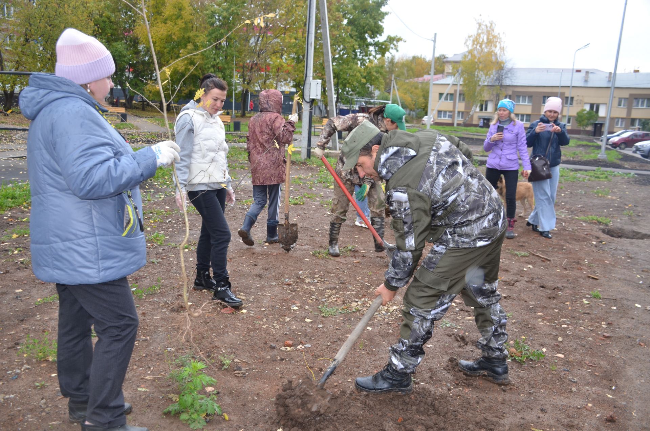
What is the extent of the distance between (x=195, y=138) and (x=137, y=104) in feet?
110

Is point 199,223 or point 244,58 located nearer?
point 199,223

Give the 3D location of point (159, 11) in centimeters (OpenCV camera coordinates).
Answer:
(-777, -960, 2258)

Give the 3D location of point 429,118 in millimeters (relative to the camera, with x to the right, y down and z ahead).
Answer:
(5269, -4894, 24203)

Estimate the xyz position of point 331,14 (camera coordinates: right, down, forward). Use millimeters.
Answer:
(376, -11427, 27328)

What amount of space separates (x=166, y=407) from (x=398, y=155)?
2.05 m

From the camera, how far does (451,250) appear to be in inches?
115

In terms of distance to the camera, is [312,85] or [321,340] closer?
[321,340]

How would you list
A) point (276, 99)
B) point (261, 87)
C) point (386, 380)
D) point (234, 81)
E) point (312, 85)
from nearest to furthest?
point (386, 380), point (276, 99), point (312, 85), point (234, 81), point (261, 87)

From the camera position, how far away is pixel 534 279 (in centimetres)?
564

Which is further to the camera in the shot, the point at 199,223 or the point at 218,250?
the point at 199,223

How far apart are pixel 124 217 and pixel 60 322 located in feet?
2.31

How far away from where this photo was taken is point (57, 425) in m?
2.67

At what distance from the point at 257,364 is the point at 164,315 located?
1084 millimetres

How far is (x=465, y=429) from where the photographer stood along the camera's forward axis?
2850 millimetres

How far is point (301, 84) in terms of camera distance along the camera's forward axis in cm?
2934

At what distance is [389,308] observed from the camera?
14.9 feet

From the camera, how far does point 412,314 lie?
300 cm

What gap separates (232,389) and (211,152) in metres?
2.05

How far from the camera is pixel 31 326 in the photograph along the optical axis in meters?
3.73

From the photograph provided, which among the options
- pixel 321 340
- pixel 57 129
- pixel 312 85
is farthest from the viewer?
pixel 312 85

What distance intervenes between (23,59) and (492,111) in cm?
5775

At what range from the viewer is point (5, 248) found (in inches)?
215
